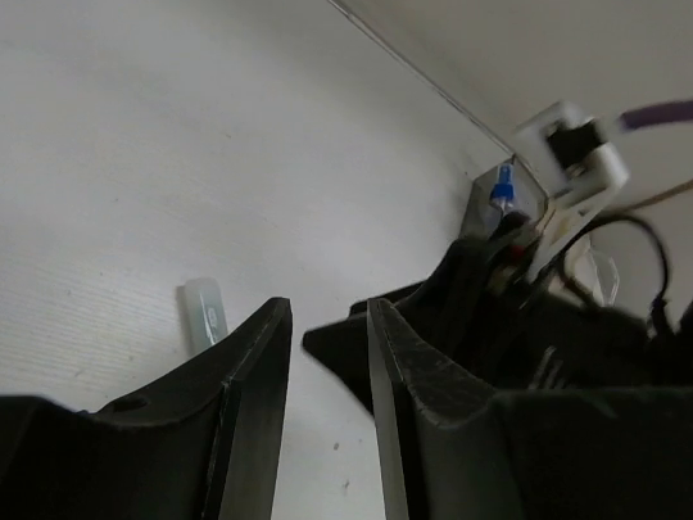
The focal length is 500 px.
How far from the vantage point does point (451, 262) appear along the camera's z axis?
20.8 cm

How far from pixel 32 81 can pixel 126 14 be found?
0.106m

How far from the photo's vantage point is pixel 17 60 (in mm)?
304

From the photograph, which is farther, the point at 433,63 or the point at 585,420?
the point at 433,63

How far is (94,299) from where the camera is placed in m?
0.285

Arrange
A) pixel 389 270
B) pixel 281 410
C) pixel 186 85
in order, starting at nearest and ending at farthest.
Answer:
pixel 281 410, pixel 186 85, pixel 389 270

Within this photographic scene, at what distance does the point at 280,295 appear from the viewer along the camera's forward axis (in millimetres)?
378

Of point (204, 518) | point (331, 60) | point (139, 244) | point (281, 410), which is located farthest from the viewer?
point (331, 60)

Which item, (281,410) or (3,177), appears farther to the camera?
(3,177)

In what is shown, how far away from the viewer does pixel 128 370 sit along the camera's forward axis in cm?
28.4

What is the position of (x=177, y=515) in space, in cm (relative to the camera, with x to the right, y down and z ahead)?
(-2.1, 3.2, 6.3)

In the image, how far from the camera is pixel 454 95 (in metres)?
0.716

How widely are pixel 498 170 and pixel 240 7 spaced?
1.117 ft

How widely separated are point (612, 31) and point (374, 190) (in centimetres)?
40.1

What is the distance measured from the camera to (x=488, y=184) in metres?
0.620

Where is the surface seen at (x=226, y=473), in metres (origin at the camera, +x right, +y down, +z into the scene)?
(-0.019, 0.033, 0.078)

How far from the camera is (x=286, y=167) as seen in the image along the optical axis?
0.432 metres

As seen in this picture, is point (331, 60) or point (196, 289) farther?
point (331, 60)

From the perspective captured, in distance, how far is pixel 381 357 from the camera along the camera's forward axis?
0.350ft

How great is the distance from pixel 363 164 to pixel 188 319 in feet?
0.855

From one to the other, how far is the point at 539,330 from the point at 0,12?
36.3 centimetres

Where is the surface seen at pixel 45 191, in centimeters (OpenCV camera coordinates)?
(-17.4, -3.9, 28.8)

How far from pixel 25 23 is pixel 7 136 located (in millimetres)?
88
